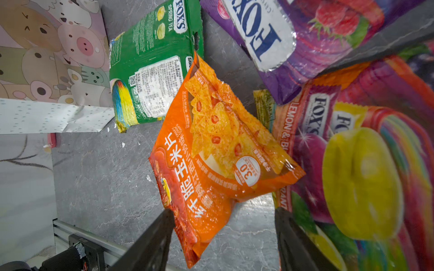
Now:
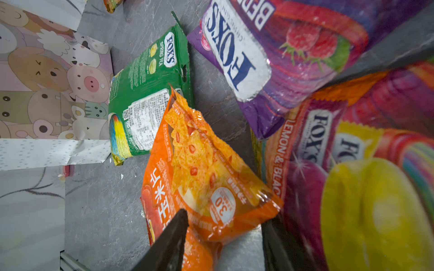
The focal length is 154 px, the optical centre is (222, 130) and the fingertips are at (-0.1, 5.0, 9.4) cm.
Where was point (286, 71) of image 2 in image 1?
[311, 45]
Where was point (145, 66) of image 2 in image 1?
[152, 30]
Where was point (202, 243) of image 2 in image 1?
[225, 199]
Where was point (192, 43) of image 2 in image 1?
[207, 10]
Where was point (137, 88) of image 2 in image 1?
[144, 53]
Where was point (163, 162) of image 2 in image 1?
[180, 128]
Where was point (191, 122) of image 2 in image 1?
[215, 93]
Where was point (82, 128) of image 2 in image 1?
[81, 94]
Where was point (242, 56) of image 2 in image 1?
[268, 28]
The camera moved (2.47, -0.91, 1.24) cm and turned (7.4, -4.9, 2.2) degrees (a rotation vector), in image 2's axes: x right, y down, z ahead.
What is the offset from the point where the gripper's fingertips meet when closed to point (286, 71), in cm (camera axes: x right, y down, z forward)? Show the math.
Match in image 1: (311, 45)
Lens distortion: small
With the camera's turn undone = (311, 45) rotated by (-7.4, 4.9, -2.2) degrees = (320, 62)
Parallax in x = 320 − 286 = 34 px
Pixels from centre = 320 − 222 = 98 px
Depth = (focal length × move right − pixels from centre × move ahead) ÷ parallax = (154 × 2.47 − 98 × 1.24) ÷ 34 = (380.38 − 121.52) ÷ 34 = 258.86 ÷ 34 = 7.6 cm
Right of the camera ≈ 3.2 cm
Down from the camera ≈ -2.7 cm
From the fingertips = (right, down, depth) − fingertips = (3.2, -2.7, 7.6) − (-0.1, 5.0, 9.4) = (3.3, -7.7, -1.8) cm
Between the fingers? no
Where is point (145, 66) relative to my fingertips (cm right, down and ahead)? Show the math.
Match in image 1: (152, 30)
Lens distortion: small
With the camera's turn undone = (152, 30) rotated by (-7.4, 4.9, -2.2) degrees = (168, 61)
Parallax in x = 168 − 145 = 23 px
Pixels from centre = 168 − 222 = -54 px
Depth = (focal length × move right − pixels from centre × move ahead) ÷ parallax = (154 × 2.47 − (-54) × 1.24) ÷ 23 = (380.38 − (-66.96)) ÷ 23 = 447.34 ÷ 23 = 19.4 cm
Right of the camera ≈ -9.8 cm
Down from the camera ≈ -7.6 cm
From the fingertips = (right, down, depth) − fingertips = (-9.8, -7.6, 19.4) − (-0.1, 5.0, 9.4) = (-9.7, -12.6, 10.0) cm
Between the fingers? no
